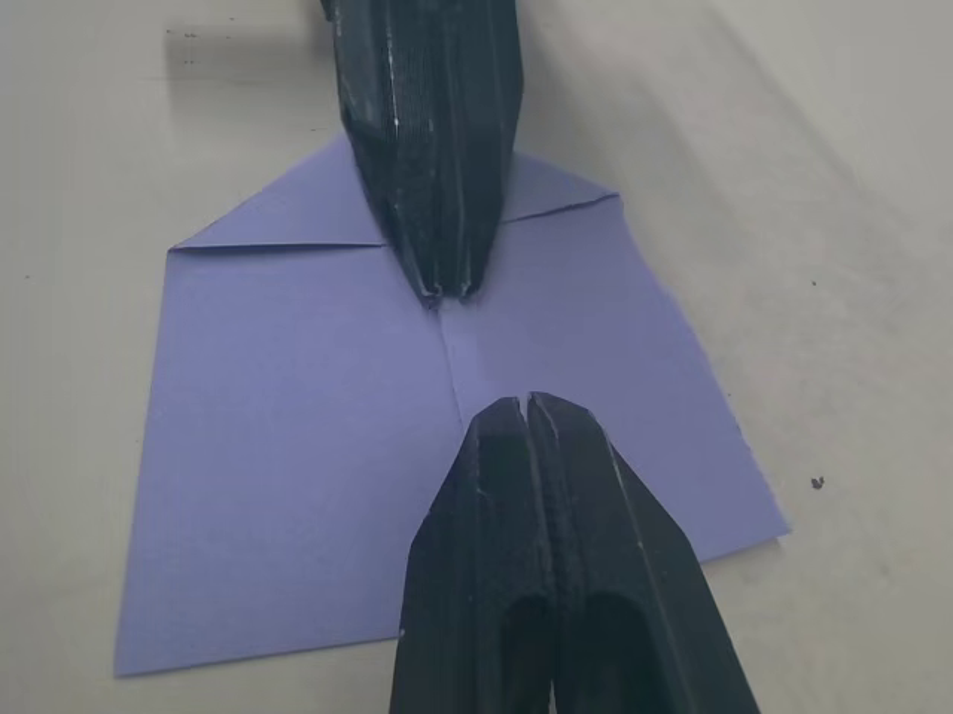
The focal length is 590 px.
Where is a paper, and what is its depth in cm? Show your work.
Position in the image: (313, 400)
Edges: (145, 443), (676, 310)
Apparent size = √((676 − 145)² + (443 − 310)²) = 547 px
True size ≈ 10.2 cm
Distance = focal length × true size / apparent size = 590 × 10.2 / 547 = 11.0 cm
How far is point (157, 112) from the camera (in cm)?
12.4
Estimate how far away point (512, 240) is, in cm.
12.3
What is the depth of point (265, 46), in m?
0.14
